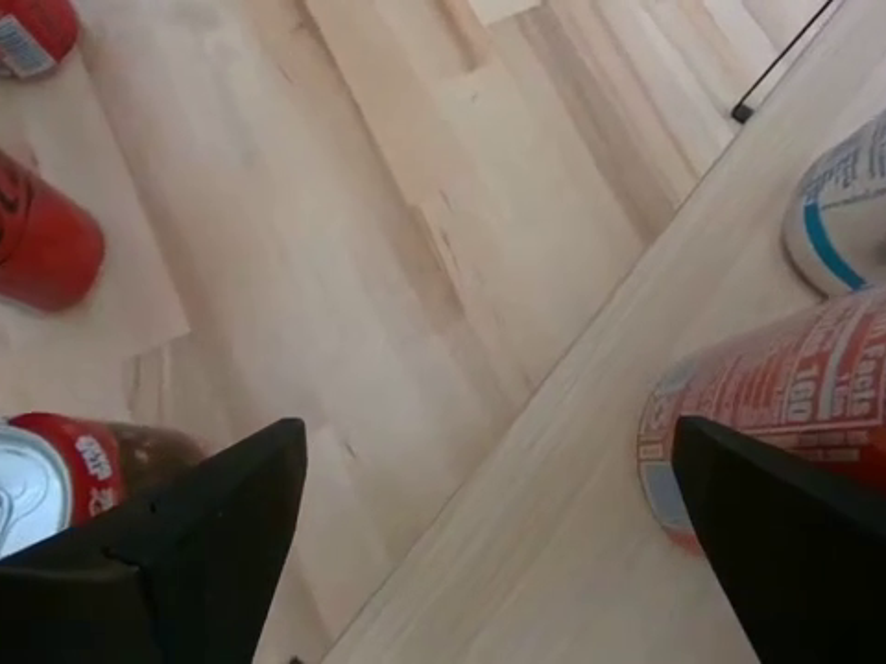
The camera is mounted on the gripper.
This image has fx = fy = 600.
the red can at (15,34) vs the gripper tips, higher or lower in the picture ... higher
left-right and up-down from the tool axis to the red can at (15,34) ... left: 24.2 centimeters, then up: 9.7 centimeters
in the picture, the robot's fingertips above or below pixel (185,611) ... above
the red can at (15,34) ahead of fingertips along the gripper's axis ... 26.3 centimeters
